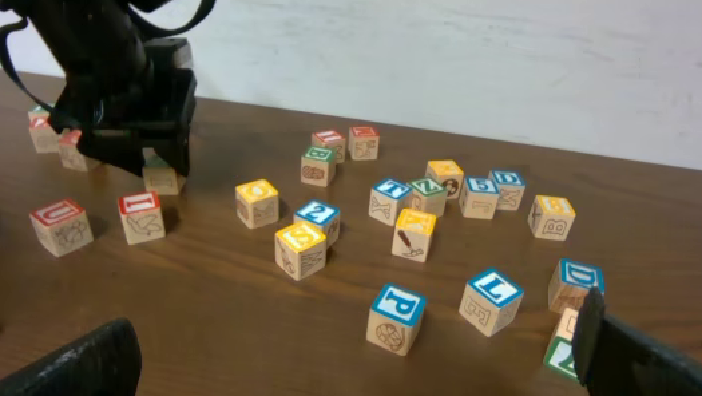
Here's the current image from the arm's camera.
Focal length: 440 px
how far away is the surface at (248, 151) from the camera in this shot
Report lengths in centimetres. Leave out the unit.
51.8
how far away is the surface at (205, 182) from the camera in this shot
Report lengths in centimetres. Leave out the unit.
45.2
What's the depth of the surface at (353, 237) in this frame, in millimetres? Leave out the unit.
396
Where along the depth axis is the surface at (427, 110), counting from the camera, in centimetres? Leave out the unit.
60.2
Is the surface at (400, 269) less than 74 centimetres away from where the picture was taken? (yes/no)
Yes
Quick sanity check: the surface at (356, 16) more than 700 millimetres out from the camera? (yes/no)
No
